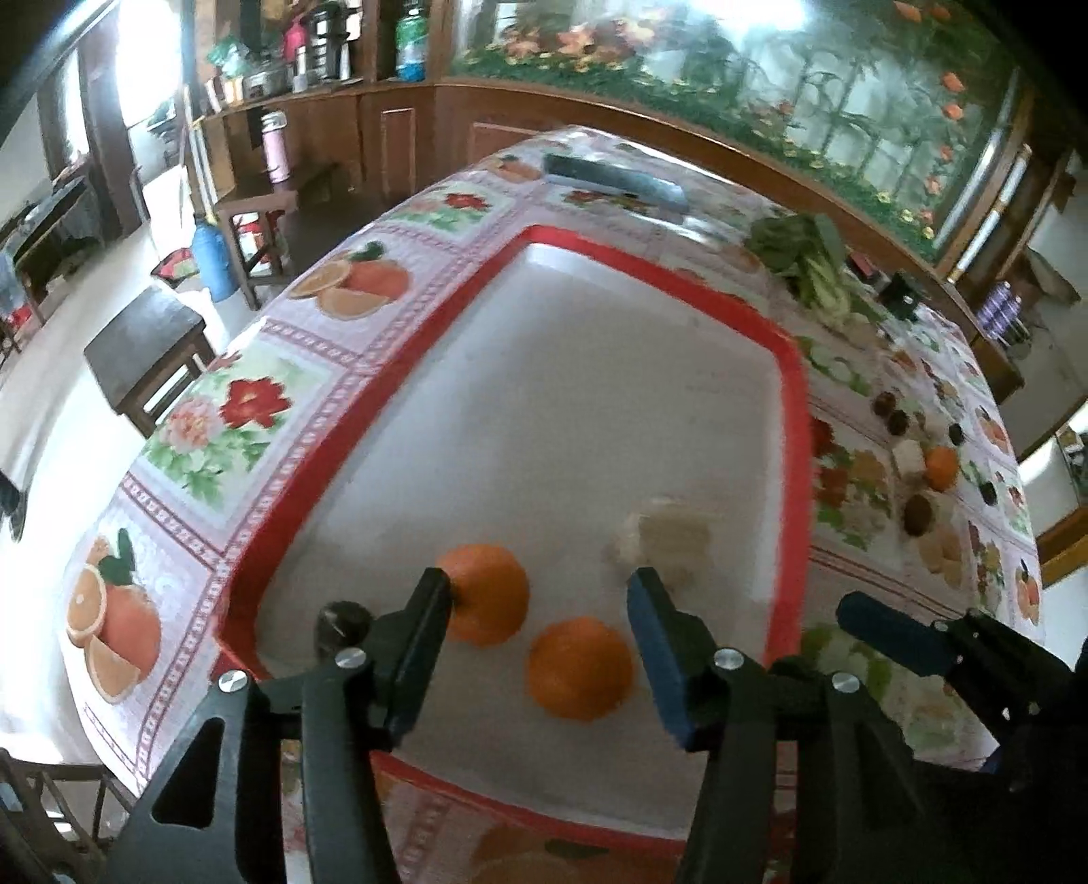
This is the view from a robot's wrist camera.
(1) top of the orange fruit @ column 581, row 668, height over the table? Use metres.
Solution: approximately 0.031m
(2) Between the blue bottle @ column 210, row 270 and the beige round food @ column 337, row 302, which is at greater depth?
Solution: the blue bottle
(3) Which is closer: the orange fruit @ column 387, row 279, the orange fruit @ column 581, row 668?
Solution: the orange fruit @ column 581, row 668
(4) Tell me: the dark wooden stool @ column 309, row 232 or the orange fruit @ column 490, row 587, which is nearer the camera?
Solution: the orange fruit
